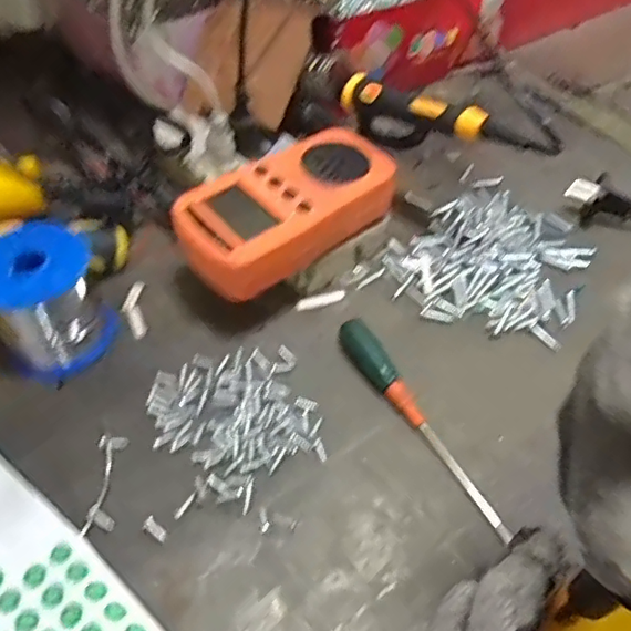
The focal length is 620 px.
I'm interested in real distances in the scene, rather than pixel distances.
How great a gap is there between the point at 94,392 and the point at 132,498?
0.07 metres

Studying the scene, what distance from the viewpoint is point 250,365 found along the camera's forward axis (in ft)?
1.17

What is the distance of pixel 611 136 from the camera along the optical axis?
50.0cm

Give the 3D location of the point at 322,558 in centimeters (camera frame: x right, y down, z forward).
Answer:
(0.3, 11.4, 29.4)

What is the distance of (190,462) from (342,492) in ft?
0.26

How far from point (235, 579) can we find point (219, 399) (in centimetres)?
9.6

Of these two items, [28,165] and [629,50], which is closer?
[28,165]

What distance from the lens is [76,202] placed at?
0.40m

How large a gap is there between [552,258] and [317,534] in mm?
243

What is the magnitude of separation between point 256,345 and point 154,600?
14.5cm

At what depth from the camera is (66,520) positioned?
0.968 ft

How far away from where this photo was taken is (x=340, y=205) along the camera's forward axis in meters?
0.35

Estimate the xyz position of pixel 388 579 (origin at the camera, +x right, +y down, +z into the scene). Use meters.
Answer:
(0.034, 0.123, 0.290)

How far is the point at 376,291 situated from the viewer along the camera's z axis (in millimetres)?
399

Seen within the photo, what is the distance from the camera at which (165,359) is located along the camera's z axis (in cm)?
36.0

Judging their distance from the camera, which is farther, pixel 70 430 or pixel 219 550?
pixel 70 430

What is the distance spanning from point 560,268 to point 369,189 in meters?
0.15

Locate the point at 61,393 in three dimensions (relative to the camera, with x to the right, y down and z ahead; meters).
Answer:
(-0.141, 0.043, 0.346)

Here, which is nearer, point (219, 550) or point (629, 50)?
point (219, 550)

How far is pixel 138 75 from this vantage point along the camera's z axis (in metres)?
0.44

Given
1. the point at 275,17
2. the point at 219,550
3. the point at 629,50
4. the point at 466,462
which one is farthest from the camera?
the point at 629,50

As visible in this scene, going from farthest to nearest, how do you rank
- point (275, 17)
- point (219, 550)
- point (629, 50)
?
point (629, 50)
point (275, 17)
point (219, 550)

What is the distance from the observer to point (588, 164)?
0.49m
